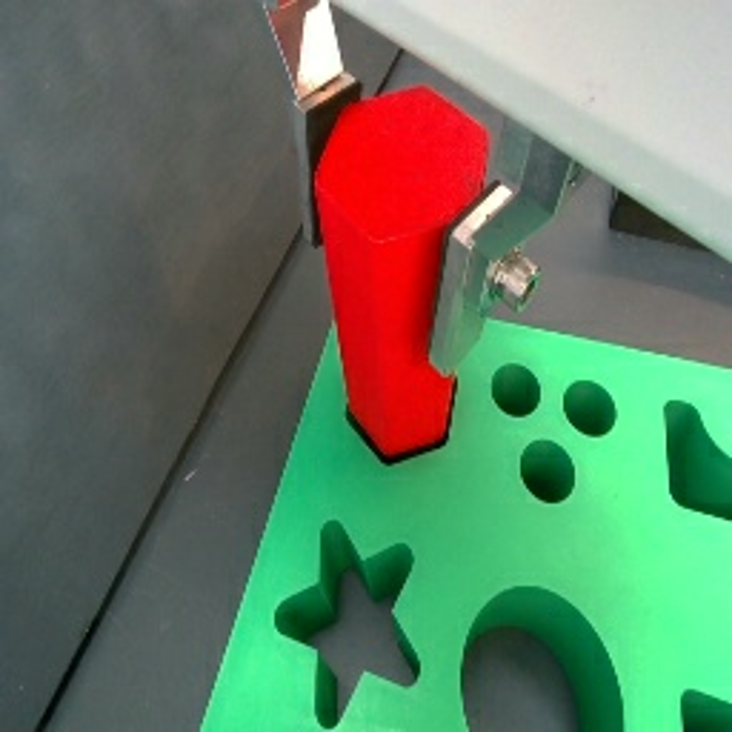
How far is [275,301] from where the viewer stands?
1.032 ft

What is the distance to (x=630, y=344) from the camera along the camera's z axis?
26.6 centimetres

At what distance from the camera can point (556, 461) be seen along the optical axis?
7.67 inches

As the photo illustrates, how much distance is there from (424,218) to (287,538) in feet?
0.39

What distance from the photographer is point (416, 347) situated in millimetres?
142

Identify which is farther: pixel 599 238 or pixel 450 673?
pixel 599 238

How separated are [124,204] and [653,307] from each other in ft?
1.06

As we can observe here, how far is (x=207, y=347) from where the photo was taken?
28.1 centimetres

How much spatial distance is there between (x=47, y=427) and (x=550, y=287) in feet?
0.97

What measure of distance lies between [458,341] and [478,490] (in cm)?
7.7

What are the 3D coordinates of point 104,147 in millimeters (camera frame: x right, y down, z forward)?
(-146, -96, 257)

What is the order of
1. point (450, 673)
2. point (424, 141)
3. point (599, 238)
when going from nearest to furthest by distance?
1. point (424, 141)
2. point (450, 673)
3. point (599, 238)

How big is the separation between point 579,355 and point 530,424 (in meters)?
0.04

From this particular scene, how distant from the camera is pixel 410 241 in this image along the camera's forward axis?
112 millimetres

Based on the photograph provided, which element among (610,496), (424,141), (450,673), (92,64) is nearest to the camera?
(424,141)

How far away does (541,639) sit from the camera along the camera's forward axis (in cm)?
19.9

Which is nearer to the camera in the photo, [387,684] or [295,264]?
[387,684]

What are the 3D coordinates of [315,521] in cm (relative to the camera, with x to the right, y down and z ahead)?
(-1.7, 4.8, 18.8)

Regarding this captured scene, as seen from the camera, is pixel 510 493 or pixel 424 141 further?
pixel 510 493

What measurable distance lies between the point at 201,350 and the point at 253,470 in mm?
67

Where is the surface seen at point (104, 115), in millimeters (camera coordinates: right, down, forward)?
(-148, -111, 259)

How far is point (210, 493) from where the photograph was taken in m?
0.26

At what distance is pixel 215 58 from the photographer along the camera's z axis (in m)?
0.31
